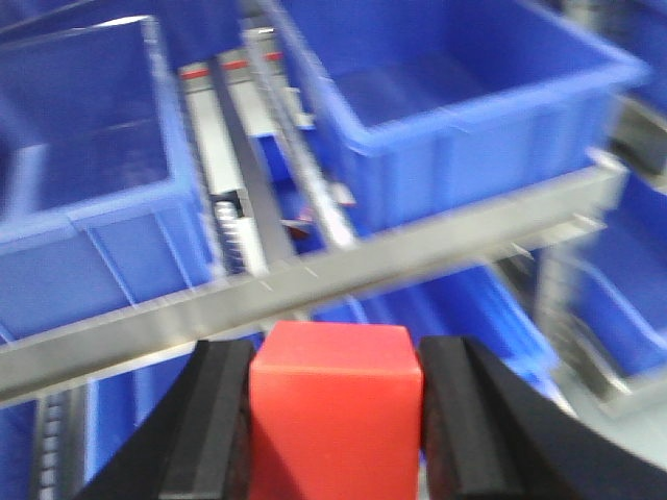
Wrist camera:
In this photo, of the red cube located at (336, 413) and pixel (121, 288), the one closer to the camera is the red cube located at (336, 413).
Of the pair pixel (399, 402) and pixel (115, 232), the one farther out is pixel (115, 232).
Along the camera's viewing axis, pixel (442, 186) is 64.9cm out.
Weighing pixel (584, 150) against pixel (380, 99) for camera distance, the nearer is pixel (584, 150).
Along the camera's viewing axis, pixel (11, 294) is 54.9cm out.
The distance separating pixel (399, 402) and the red cube located at (336, 413) is roughly 1.2cm.
The vector from pixel (11, 294) to pixel (115, 232) has a length of 13.3cm.
